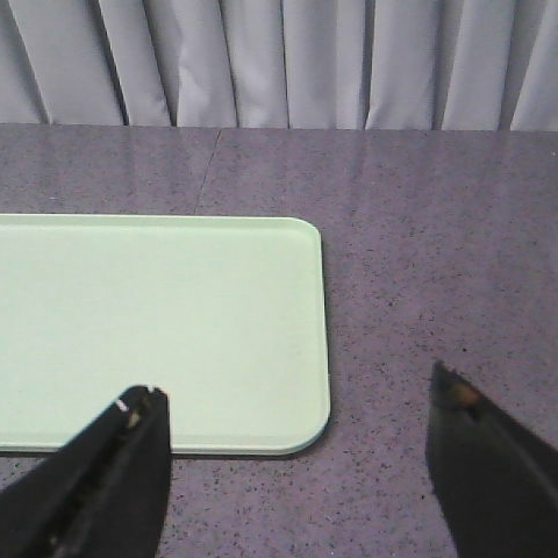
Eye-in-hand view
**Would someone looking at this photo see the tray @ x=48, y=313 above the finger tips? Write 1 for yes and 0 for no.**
1.

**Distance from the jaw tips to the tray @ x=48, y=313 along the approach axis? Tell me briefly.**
The tray: 316 mm.

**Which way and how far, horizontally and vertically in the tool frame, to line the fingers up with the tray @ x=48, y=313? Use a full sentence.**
Move the gripper 192 mm to the left and 125 mm down.

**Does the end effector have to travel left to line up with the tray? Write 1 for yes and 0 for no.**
1

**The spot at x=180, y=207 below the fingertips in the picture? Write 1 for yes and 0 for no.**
0.

